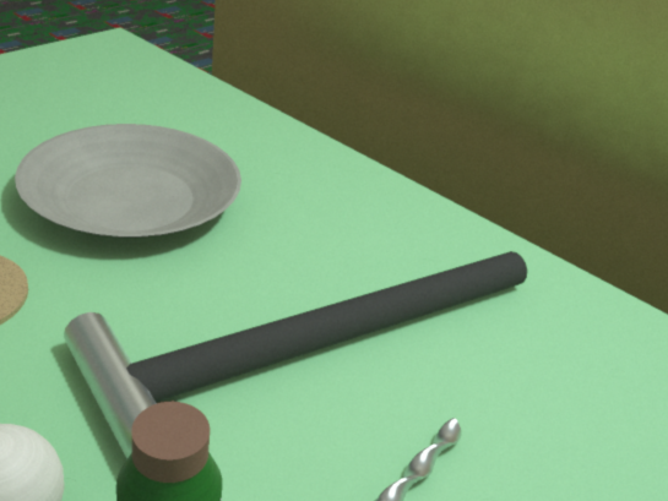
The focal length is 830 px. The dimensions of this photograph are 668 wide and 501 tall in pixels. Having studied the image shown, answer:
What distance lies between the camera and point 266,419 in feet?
1.533

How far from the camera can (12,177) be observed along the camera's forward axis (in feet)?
2.099

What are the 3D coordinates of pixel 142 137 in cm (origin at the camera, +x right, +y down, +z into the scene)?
(-15.8, -9.3, 68.1)

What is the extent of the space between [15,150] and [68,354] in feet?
0.843

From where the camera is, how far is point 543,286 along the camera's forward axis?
61.2 centimetres

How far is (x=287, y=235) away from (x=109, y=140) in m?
0.176

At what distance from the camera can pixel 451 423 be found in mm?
470

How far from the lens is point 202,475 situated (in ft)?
1.059

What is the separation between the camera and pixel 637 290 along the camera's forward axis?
782 millimetres

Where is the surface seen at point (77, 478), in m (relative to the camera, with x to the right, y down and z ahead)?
(-0.130, 0.116, 0.417)

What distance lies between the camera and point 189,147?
2.220 ft

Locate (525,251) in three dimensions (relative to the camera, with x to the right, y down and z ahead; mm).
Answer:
(147, 1, 646)

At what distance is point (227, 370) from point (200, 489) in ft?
0.505

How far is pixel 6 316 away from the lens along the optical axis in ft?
1.650

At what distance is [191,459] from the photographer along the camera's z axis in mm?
311
